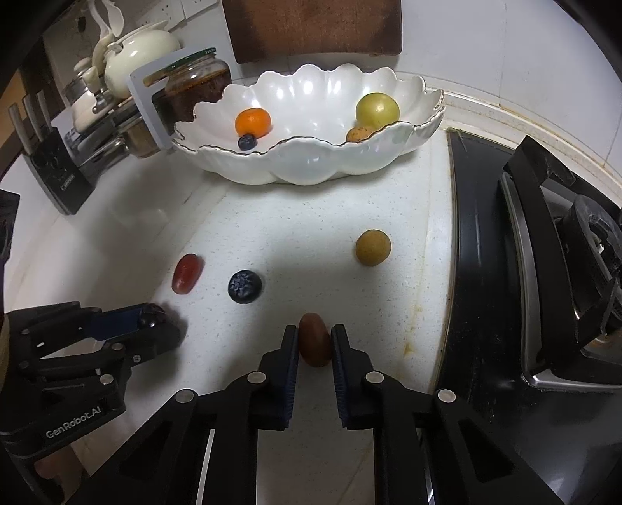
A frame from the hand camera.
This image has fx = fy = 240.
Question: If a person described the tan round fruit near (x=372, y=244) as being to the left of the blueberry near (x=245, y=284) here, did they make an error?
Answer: yes

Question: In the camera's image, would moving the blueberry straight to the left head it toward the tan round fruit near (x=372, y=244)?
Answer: no

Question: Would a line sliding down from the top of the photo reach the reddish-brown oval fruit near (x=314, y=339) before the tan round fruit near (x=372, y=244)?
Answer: no

